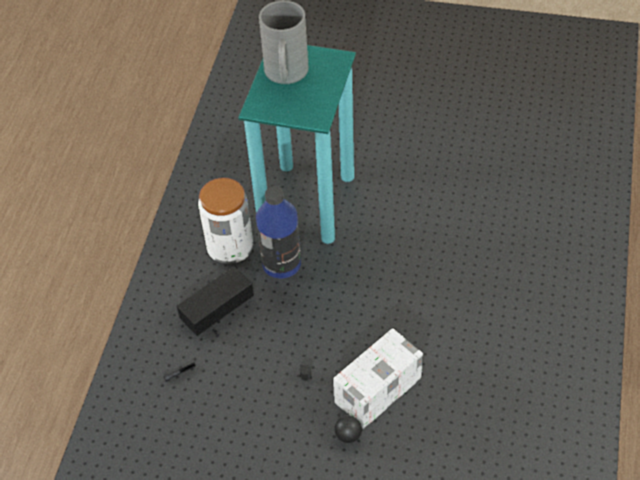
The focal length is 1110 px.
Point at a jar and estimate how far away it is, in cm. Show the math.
Position in the image: (226, 220)
Edge pixels: (203, 225), (249, 216)
Span in the image = √((249 - 203)² + (225 - 216)²) = 47 px
True span ≈ 7.7 cm
Distance = focal length · true span / span in the image = 1110 · 7.7 / 47 = 181.9 cm
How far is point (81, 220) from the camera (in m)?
2.995
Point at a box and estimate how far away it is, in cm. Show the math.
Position in the image: (378, 377)
Edge pixels: (343, 408), (413, 346)
Span in the image = √((413 - 343)² + (408 - 346)²) = 94 px
True span ≈ 14.7 cm
Distance = focal length · true span / span in the image = 1110 · 14.7 / 94 = 173.6 cm
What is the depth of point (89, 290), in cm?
285.0
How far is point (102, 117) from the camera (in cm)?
323.3
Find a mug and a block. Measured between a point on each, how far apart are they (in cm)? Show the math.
Mug: at (284, 44), depth ≈ 170.9 cm
Block: at (215, 300), depth ≈ 184.8 cm
Offset in the image plane ≈ 42.1 cm
Depth offset = 184.8 - 170.9 = 13.9 cm
Distance = √(offset in the image plane² + depth offset²) = √(42.1² + 13.9²) = 44.3 cm
